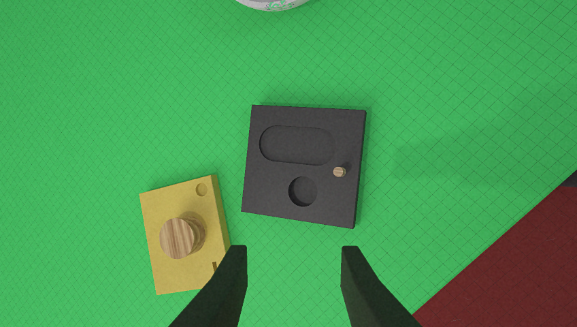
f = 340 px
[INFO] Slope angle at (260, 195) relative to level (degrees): 0
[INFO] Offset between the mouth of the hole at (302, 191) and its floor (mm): 9
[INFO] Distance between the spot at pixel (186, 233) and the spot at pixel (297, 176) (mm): 113
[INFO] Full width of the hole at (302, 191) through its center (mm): 26
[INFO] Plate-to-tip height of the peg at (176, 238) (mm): 19
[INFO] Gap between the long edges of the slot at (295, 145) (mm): 32
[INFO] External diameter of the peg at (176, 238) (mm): 37
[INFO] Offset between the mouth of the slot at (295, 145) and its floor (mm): 3
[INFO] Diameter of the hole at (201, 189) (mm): 13
